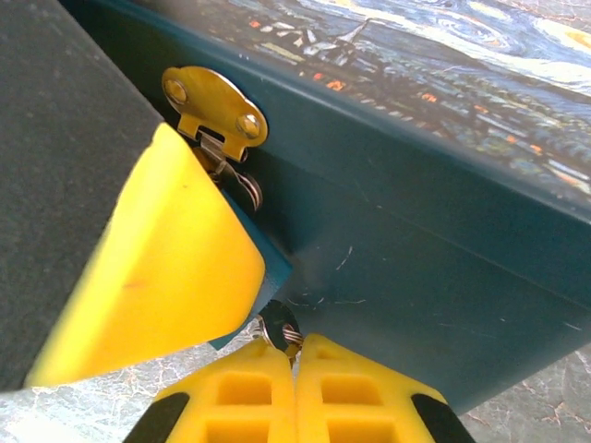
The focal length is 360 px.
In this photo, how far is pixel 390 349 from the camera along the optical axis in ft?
0.35

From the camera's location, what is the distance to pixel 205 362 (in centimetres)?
16.9

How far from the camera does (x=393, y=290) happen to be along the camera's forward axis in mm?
87

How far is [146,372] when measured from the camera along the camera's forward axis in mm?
168

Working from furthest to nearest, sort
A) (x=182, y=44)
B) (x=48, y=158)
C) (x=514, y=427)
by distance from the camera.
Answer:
(x=514, y=427) > (x=182, y=44) > (x=48, y=158)

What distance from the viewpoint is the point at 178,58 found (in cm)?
6.4

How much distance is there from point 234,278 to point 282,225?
2.5 cm

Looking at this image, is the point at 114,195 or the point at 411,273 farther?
the point at 411,273

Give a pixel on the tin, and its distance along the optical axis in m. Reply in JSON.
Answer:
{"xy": [416, 240], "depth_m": 0.072}

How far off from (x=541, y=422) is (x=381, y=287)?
143 millimetres

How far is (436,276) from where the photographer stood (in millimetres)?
77

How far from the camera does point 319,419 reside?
5.8 cm

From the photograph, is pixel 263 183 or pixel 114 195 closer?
pixel 114 195

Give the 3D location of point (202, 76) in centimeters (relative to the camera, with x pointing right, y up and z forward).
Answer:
(-1.7, 2.5, 6.3)

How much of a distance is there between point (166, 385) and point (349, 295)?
11.7cm

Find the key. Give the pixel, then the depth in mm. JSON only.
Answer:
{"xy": [282, 330], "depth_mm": 98}

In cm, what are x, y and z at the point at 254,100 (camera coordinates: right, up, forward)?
(-0.8, 2.1, 6.3)

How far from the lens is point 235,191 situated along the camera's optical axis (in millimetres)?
85
